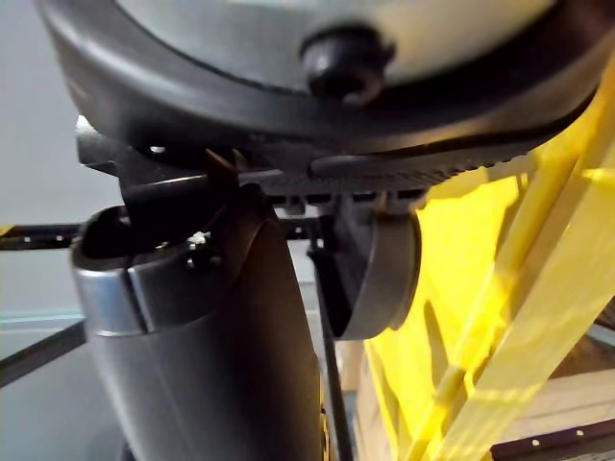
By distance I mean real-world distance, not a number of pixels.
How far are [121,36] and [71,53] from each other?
0.011m

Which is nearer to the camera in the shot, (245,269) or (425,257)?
(245,269)

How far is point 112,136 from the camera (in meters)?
0.066

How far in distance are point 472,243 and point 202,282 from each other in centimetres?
12.7

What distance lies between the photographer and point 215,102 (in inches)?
2.03

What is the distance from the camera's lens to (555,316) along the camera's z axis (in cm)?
12.6

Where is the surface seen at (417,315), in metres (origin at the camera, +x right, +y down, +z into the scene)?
(0.071, 0.055, 0.197)

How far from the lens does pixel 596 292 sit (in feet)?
0.392

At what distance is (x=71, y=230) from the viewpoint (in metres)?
0.642

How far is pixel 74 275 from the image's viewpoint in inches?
1.90

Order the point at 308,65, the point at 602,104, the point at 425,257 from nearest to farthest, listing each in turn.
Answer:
1. the point at 308,65
2. the point at 602,104
3. the point at 425,257

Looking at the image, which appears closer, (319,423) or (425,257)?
(319,423)

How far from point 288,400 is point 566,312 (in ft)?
0.420

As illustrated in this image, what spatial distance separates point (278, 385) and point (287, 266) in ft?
0.096

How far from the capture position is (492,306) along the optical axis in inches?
5.07

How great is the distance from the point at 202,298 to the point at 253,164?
0.135ft

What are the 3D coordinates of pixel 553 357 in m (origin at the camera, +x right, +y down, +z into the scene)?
(0.126, 0.065, 0.152)

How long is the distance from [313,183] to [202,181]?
31 mm

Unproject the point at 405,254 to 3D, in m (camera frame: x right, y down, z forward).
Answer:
(0.059, 0.013, 0.185)

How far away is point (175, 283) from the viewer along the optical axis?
48 mm

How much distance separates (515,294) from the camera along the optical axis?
12.1 cm

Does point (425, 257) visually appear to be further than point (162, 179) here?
Yes

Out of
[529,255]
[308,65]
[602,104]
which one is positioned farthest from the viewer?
[529,255]
